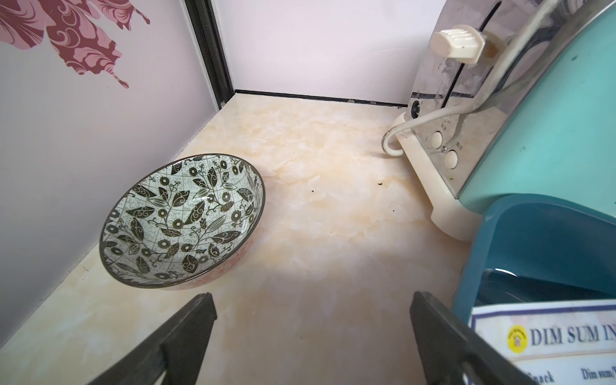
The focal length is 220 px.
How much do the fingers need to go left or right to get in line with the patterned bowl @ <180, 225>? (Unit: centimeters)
12.2 cm to the left
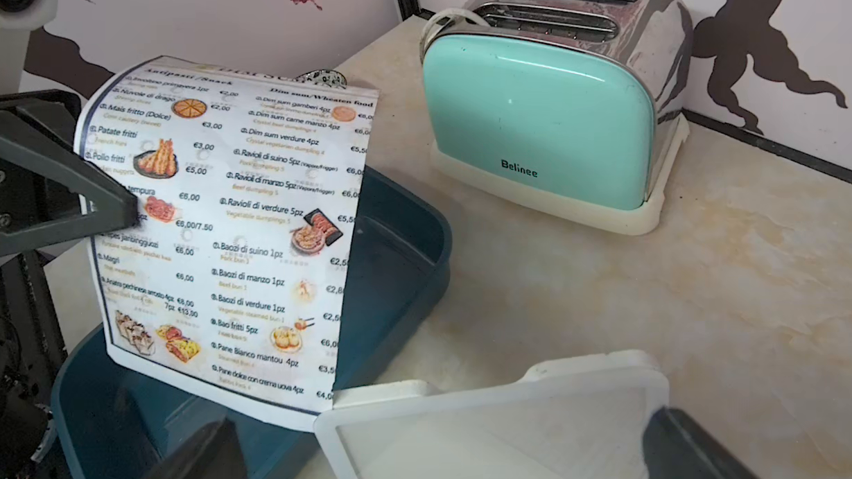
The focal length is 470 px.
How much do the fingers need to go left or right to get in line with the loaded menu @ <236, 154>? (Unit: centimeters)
10.4 cm to the left
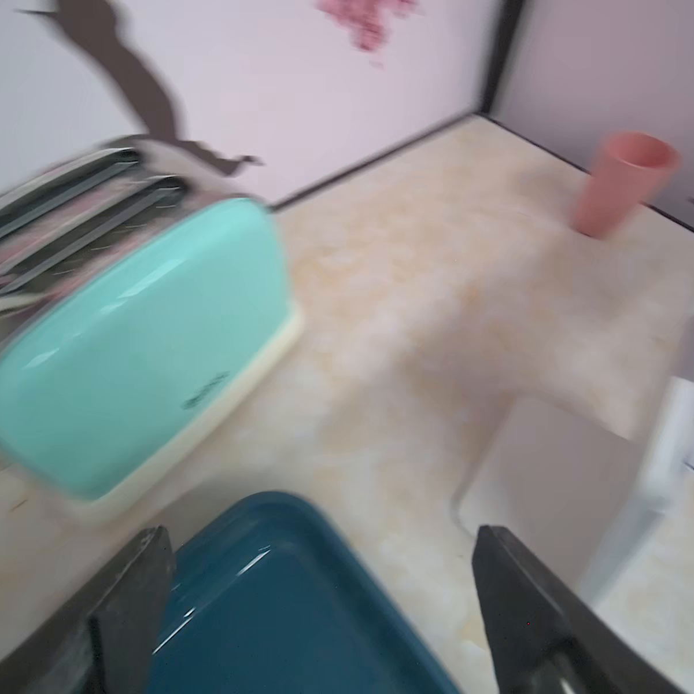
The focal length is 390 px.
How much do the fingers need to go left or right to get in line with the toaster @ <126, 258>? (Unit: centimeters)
12.5 cm to the left
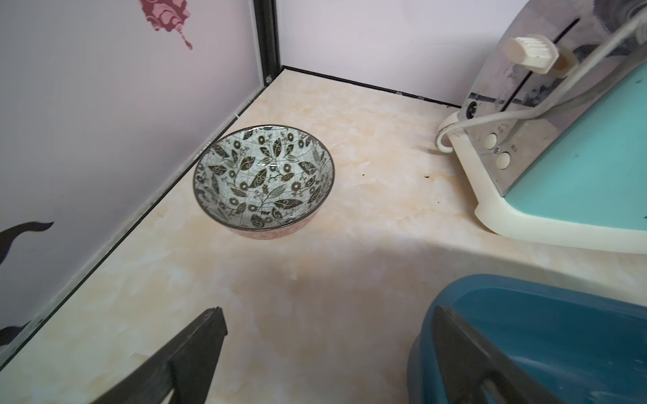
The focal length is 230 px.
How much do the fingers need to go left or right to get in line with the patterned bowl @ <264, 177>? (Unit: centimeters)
6.6 cm to the left
